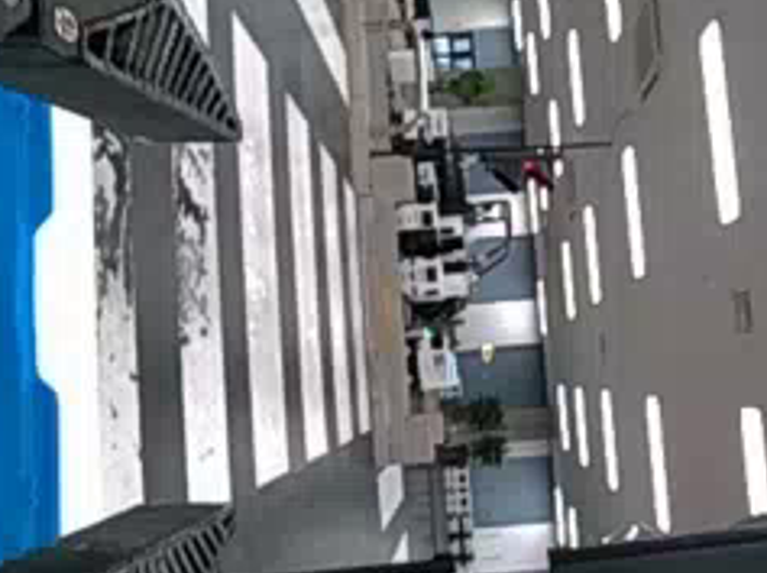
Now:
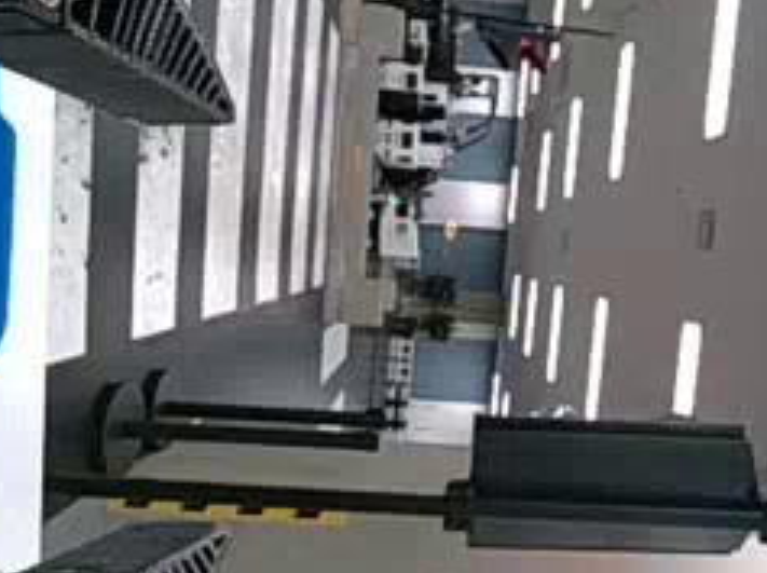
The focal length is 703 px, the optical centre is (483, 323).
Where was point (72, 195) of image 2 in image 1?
[121, 390]
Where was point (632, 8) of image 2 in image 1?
[625, 114]
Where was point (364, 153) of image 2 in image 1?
[392, 294]
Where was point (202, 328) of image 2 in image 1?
[257, 496]
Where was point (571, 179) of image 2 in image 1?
[596, 284]
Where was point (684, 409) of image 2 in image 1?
[763, 502]
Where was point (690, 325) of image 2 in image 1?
[749, 412]
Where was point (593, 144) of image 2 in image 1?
[612, 246]
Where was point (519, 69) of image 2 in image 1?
[527, 189]
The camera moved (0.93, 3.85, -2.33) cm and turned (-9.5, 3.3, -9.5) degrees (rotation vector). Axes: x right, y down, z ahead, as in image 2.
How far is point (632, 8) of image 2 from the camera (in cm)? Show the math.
In image 1: (625, 114)
Lens distortion: small
Corrected for the turn = (625, 114) rotated by (9.5, -3.3, 9.5) degrees = (635, 8)
Disparity in x = 635 - 632 = 3 px, too small to triangulate
Depth ≈ 625.9 cm
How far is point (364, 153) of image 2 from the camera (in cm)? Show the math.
In image 1: (392, 294)
Lens distortion: small
Corrected for the turn = (392, 294) rotated by (9.5, -3.3, 9.5) degrees = (364, 156)
Disparity in y = 156 - 153 = 3 px, too small to triangulate
Depth ≈ 665.4 cm
